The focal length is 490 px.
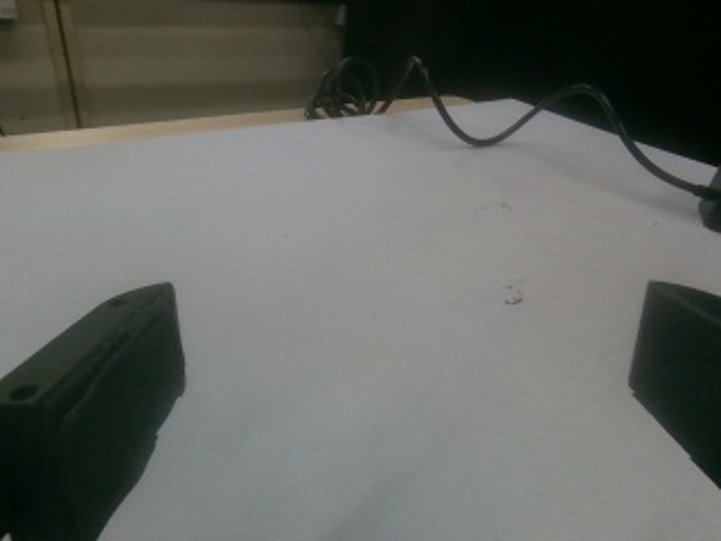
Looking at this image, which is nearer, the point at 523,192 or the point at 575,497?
the point at 575,497

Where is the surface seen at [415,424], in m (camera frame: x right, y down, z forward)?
(0.022, 0.062, 0.195)

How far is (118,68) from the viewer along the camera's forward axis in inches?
54.30

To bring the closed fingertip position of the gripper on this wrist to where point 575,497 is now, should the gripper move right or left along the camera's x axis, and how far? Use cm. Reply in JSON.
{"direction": "right", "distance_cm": 6.9}

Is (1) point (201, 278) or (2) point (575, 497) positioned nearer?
(2) point (575, 497)

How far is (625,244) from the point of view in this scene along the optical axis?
0.35 m

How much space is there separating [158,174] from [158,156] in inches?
1.31

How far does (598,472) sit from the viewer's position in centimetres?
18.5

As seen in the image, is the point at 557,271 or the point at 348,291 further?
the point at 557,271

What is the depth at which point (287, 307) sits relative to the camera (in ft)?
0.81

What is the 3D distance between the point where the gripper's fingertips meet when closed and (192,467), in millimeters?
105

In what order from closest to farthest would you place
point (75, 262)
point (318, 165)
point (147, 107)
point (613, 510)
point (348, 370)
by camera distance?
point (613, 510), point (348, 370), point (75, 262), point (318, 165), point (147, 107)

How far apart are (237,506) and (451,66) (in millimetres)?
1193

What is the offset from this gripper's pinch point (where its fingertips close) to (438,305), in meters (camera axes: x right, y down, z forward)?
(0.033, 0.011, 0.151)

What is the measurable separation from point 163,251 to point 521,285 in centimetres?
20.9

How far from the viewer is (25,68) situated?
48.79 inches

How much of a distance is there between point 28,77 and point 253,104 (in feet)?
2.18

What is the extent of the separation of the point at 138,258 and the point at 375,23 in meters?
1.34

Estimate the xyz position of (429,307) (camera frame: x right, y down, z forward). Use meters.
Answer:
(0.037, 0.020, 0.262)

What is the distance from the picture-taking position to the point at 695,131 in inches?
30.16

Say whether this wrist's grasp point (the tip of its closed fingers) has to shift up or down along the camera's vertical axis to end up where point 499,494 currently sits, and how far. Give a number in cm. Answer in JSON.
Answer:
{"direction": "down", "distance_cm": 7.2}

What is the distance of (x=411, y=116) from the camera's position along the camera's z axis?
1.868 feet

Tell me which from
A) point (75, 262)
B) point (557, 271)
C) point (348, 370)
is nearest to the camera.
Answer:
point (348, 370)

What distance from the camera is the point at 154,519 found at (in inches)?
5.96

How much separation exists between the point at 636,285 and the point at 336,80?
401 millimetres

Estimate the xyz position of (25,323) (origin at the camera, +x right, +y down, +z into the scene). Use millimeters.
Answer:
(-149, 24, 216)

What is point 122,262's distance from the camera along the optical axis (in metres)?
0.26
